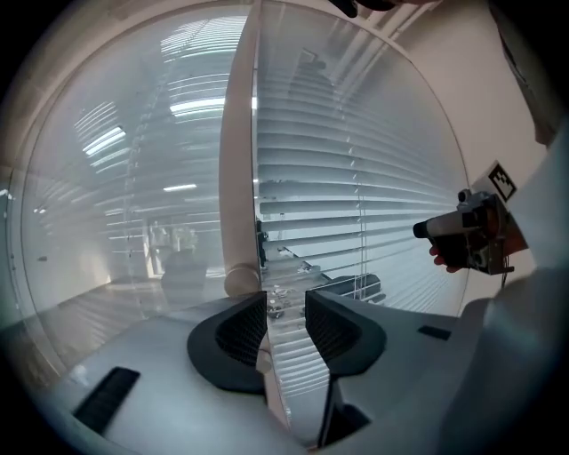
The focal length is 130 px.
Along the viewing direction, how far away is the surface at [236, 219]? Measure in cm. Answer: I'd say 12.1 centimeters.
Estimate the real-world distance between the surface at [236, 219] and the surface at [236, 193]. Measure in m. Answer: My estimate is 0.025 meters.
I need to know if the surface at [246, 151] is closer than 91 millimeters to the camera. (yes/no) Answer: no
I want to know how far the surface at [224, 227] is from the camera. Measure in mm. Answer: Maybe 120 millimeters.
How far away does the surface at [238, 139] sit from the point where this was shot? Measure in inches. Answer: 4.7 inches.
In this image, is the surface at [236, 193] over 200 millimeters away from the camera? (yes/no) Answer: no
